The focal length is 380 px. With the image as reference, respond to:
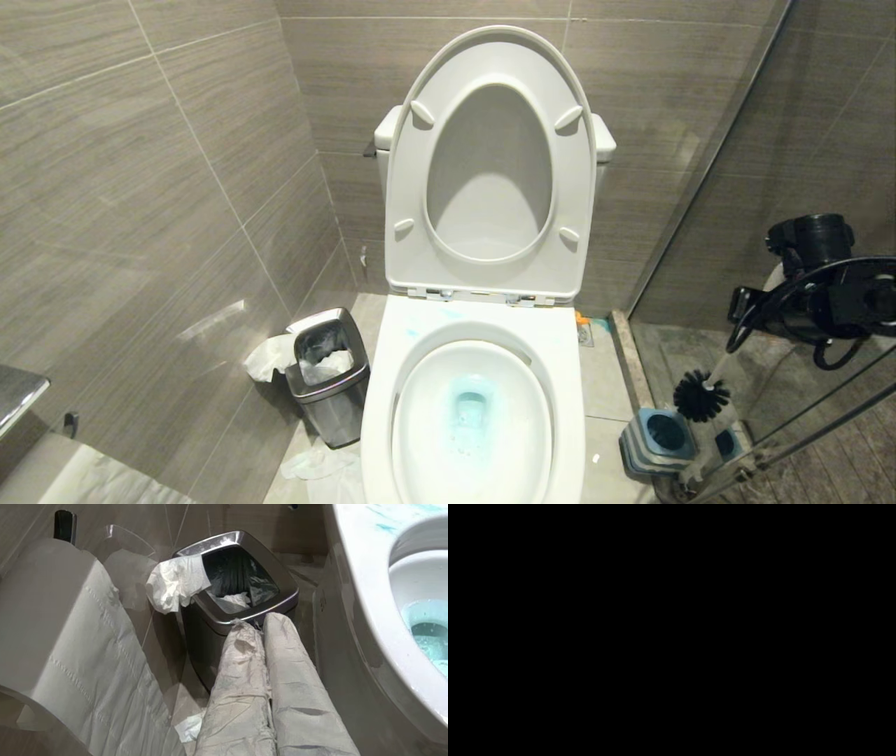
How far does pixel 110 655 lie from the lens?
0.866 ft

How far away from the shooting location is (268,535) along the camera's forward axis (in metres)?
1.146

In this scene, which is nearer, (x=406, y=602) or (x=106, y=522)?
(x=106, y=522)

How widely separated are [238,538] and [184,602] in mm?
188

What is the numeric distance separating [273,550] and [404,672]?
833mm

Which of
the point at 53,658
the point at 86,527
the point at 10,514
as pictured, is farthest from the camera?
the point at 86,527

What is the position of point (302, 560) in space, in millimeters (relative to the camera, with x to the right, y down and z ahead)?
(241, -212, 1161)

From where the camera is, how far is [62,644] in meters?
0.207

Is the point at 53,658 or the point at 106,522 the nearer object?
the point at 53,658

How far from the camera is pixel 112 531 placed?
1.583 ft

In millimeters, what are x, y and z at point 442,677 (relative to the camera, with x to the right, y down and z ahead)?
(238, 52, 406)

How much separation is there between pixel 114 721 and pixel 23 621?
0.343ft

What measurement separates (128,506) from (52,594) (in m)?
0.347

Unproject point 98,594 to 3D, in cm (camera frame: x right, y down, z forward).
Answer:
(-8.1, -2.2, 24.7)

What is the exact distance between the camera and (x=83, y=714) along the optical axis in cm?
22.8

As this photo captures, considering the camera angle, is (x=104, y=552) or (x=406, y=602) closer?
(x=104, y=552)

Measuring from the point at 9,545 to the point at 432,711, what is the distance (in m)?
0.418

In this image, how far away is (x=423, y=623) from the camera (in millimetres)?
688

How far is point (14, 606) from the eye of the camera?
0.207m

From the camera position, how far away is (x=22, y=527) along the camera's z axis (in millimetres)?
310

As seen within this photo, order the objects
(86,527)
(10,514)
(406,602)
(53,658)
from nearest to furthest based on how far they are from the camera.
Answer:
(53,658), (10,514), (86,527), (406,602)

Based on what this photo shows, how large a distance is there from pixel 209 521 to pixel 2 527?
0.889 m

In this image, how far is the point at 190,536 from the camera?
927 mm
